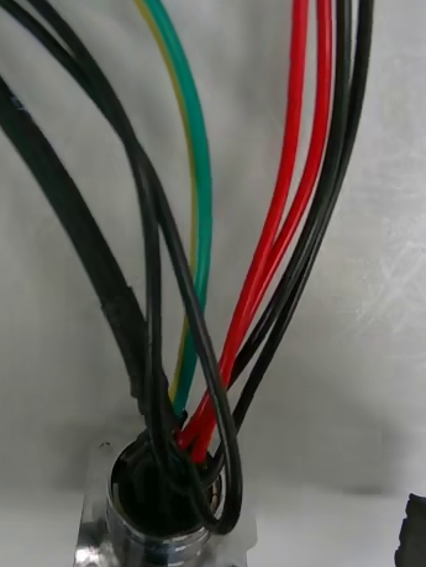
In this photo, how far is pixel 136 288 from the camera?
10.0cm

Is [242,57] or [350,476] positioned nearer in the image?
[242,57]

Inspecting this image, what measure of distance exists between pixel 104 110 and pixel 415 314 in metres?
0.073

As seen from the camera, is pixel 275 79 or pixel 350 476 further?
pixel 350 476

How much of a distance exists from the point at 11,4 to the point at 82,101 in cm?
1.9

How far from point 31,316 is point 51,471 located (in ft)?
0.132

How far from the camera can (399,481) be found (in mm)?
113

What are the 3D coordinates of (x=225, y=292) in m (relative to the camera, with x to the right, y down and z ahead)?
(0.002, 0.002, 0.100)

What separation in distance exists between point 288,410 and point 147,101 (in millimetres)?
71

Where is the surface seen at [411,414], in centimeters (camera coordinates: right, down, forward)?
(4.4, 2.9, 10.7)

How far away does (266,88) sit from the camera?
0.088 metres

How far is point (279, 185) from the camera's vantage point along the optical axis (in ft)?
0.282

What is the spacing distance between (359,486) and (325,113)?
0.276 feet

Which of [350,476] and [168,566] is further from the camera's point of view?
[350,476]

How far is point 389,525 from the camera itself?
0.384 ft

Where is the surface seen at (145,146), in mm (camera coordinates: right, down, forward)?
(-13, -26, 91)

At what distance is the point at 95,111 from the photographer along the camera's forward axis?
0.090m

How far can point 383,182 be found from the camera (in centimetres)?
9.3

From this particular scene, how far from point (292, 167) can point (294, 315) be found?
0.031 meters

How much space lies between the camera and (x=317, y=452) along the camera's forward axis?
11.1cm

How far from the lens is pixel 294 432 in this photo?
0.360 ft
